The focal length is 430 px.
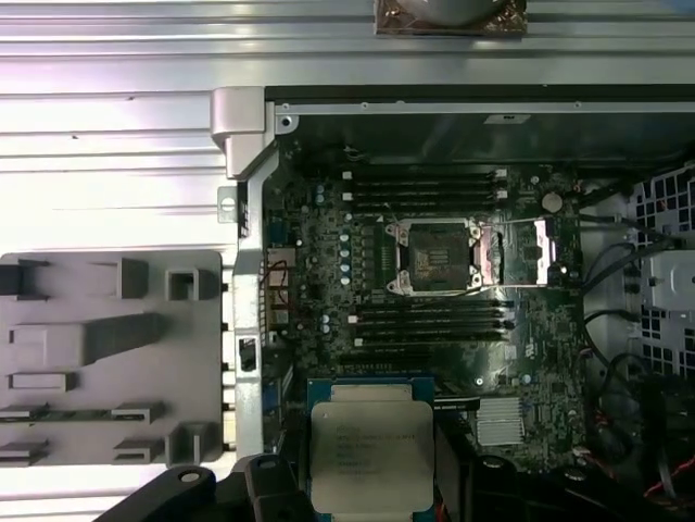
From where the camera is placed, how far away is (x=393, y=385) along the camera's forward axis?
0.489ft

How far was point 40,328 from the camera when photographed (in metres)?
0.408

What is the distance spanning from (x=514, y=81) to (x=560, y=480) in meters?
0.443

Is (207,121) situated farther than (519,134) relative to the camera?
Yes

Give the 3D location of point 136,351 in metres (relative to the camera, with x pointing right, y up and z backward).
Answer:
(-0.209, -0.084, -0.422)

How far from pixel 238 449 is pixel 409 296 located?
219mm

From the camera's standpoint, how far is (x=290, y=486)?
0.097 m

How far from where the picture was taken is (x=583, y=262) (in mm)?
425

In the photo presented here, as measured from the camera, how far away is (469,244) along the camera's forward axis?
1.383 feet

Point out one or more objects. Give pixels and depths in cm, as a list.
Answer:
- socket (434, 256): 42.0 cm
- cpu (369, 458): 14.3 cm

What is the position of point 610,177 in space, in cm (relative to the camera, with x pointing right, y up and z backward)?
(27.5, 9.2, -44.5)

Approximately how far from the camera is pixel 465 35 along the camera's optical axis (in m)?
0.450

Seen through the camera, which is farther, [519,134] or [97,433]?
[97,433]

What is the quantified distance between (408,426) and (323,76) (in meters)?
0.393

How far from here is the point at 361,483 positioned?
14.3 centimetres

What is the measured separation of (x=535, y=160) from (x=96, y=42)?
0.465 m

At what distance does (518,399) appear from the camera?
414 millimetres

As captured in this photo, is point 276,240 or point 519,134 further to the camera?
point 276,240
